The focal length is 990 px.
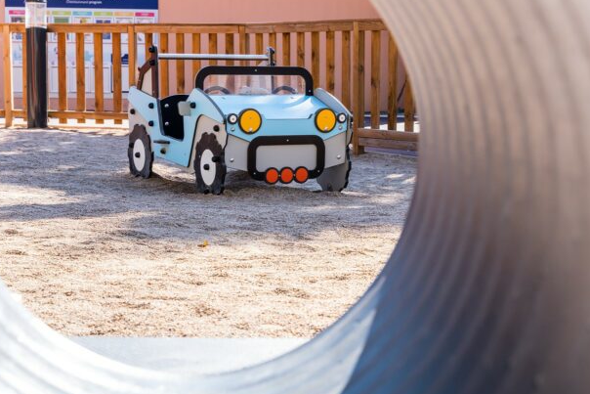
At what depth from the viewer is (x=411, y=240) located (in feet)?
8.73

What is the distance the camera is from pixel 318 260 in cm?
594

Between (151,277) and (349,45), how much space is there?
7940 mm

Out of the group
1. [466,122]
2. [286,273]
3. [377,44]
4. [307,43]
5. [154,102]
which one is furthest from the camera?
[307,43]

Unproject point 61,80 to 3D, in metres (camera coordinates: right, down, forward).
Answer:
(-3.83, -1.90, 16.10)

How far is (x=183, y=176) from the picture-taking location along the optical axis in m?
9.62

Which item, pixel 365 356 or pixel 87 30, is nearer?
pixel 365 356

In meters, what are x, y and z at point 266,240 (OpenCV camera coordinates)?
(-0.19, 0.28, 6.55)

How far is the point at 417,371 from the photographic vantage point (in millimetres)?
2264

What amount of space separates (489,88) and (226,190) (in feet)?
22.2

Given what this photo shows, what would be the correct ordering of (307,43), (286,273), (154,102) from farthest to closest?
(307,43) > (154,102) > (286,273)

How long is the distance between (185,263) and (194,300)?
0.93 meters

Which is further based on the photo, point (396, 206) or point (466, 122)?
point (396, 206)

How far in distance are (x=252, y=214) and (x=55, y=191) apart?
213 cm

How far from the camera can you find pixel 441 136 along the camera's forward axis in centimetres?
246

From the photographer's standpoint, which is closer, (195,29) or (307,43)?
(195,29)

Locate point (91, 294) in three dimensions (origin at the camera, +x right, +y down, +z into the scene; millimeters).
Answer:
(-1030, 494, 4966)

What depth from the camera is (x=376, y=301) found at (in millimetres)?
2754

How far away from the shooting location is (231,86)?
29.7 feet

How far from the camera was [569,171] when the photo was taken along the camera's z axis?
1.57 metres

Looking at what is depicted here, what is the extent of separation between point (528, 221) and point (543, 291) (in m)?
0.15

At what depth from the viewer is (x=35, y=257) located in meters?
5.90

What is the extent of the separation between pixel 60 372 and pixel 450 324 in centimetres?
119
